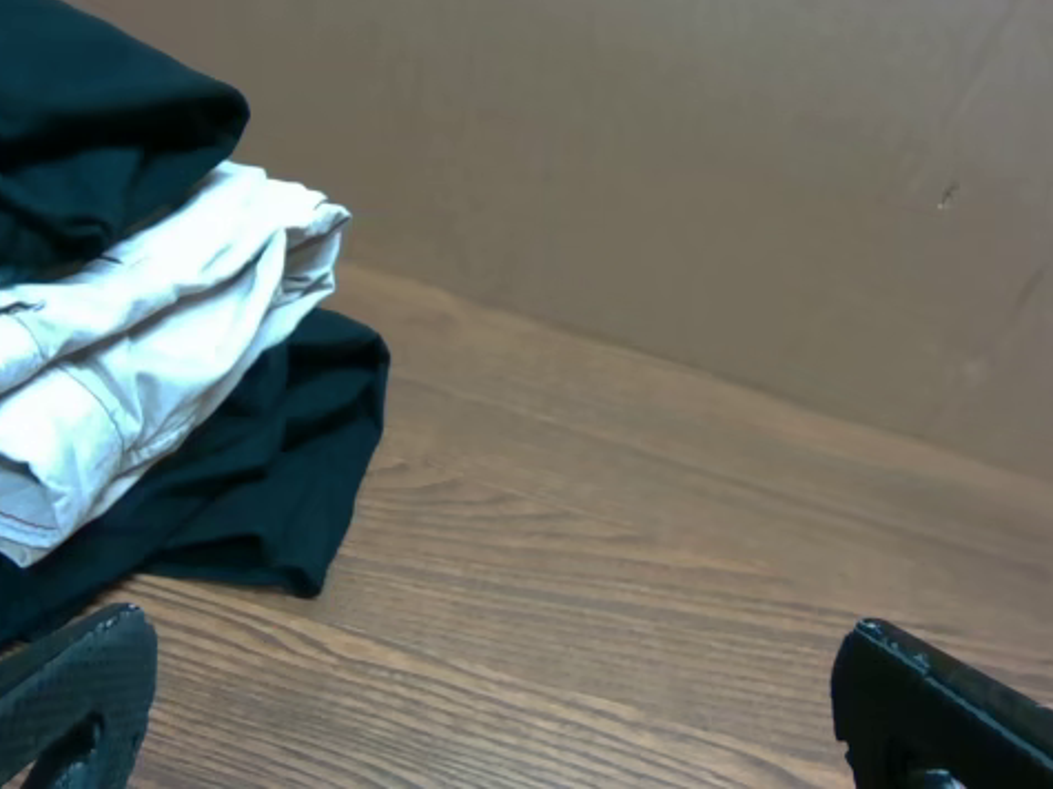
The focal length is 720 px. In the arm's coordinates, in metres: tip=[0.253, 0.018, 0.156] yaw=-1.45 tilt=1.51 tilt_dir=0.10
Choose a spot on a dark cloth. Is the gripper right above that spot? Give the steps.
Dark cloth: at (3, 131)
Going straight down, the gripper lands: below the image
Offset right in the image ≈ -0.166 m
Offset up in the image ≈ 0.178 m
Image right, in the arm's axes = (cos(yaw), sin(yaw)) = (cos(-1.45), sin(-1.45)) = (0.121, -0.993)
Image up, in the arm's axes = (-sin(yaw), cos(yaw)) = (0.993, 0.121)
Move = offset right × image right + offset up × image up = -0.166 × (0.121, -0.993) + 0.178 × (0.993, 0.121) = (0.157, 0.186) m
New position = tip + move = (0.253, 0.018) + (0.157, 0.186) = (0.410, 0.204) m
Distance to move = √(0.157² + 0.186²) = 0.243 m
Lined up (within 0.02 m)? 0.243 ≥ 0.02, so no
